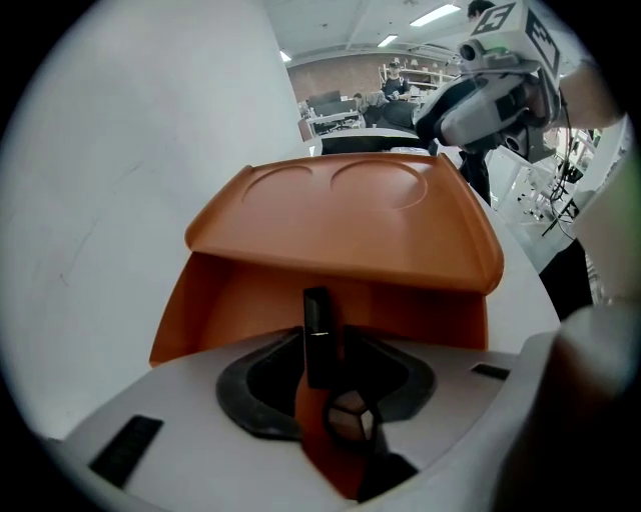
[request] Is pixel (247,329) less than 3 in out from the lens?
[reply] no
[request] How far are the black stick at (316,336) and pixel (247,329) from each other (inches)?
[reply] about 2.8 in
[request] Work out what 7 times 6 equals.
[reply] 42
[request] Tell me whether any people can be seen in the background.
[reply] Yes, there are people in the background.
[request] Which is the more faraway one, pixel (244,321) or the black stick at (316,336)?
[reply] pixel (244,321)
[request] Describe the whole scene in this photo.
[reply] A wide-angle wrist camera looks over a gripper with black fingers toward an open orange-brown container. Another robotic device with a black-and-white marker is at the upper right. Behind it is a bright room with people, shelves and ceiling lights.
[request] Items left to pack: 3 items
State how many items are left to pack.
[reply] 3 items
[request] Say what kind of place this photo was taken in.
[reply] It was taken indoors, in a room that looks like a lab or workshop.
